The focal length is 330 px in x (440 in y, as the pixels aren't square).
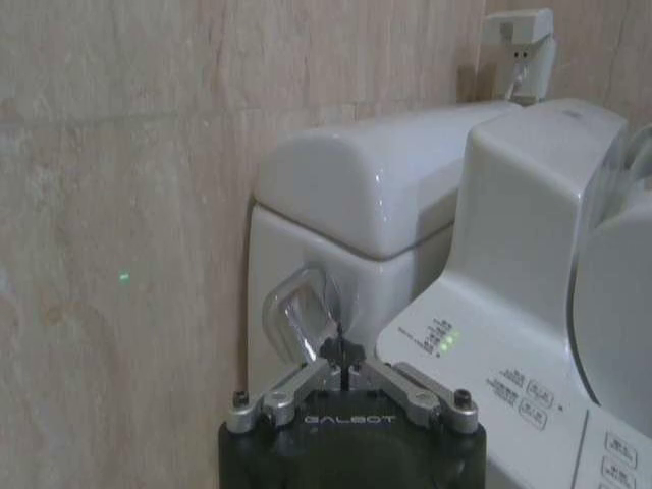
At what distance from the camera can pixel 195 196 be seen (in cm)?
30.5

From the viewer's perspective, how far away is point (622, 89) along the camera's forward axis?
0.64 metres

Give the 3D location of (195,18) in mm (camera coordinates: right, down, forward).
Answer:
(-111, -144, 273)

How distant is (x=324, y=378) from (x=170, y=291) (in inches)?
8.24

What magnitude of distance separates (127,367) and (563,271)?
331 millimetres

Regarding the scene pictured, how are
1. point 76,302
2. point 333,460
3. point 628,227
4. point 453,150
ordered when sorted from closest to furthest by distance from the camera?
point 333,460 → point 628,227 → point 76,302 → point 453,150

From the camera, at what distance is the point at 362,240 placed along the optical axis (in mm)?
243

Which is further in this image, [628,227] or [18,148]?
[18,148]

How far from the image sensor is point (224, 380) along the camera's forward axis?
36.8 centimetres

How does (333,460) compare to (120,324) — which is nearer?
(333,460)

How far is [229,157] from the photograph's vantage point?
325 millimetres

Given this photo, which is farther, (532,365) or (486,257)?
(486,257)

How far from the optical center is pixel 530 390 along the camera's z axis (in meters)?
0.17

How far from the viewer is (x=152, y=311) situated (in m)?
0.29

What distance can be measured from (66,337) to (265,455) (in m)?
0.23

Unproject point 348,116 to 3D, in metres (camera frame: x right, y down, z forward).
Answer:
(0.027, -0.139, 0.457)

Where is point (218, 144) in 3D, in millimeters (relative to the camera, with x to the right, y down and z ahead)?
(-105, -76, 313)

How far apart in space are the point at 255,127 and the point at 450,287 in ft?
0.75

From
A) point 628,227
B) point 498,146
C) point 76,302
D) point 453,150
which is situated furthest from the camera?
point 453,150

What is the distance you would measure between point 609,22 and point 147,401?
35.34 inches

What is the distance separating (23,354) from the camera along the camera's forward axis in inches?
9.20

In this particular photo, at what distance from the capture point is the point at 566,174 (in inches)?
7.10

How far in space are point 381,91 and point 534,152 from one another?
1.127ft
